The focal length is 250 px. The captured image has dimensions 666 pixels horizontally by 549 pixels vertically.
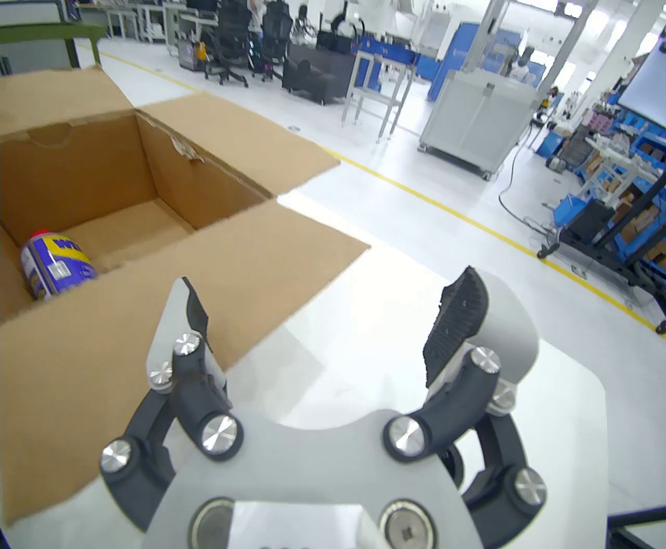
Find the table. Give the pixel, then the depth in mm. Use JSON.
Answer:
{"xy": [373, 332], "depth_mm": 360}

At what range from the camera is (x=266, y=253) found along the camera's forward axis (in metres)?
0.207

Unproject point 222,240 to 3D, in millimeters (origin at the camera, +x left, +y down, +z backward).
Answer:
(82, -22, -211)

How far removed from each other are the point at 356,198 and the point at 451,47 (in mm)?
6255

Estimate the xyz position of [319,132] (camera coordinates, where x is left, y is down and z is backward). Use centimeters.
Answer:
(1.2, -150.3, -276.5)

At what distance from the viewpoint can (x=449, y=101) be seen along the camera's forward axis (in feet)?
8.566

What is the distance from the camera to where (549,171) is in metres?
3.795

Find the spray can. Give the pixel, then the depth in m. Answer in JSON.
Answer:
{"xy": [54, 259], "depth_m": 0.266}

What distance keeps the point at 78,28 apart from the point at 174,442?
1.844 metres

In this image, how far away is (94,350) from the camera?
0.141 meters

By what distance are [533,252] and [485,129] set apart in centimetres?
155.0

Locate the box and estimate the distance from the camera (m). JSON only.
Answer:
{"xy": [94, 155], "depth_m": 0.354}

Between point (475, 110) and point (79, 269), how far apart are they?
3403 millimetres

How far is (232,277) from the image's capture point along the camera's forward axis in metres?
0.187

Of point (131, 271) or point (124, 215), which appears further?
point (124, 215)

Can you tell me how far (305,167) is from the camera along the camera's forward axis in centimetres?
30.7

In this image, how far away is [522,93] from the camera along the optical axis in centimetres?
221.0

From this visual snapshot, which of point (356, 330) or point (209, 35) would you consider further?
point (209, 35)

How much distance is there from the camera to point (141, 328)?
0.504ft

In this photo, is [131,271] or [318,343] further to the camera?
[318,343]
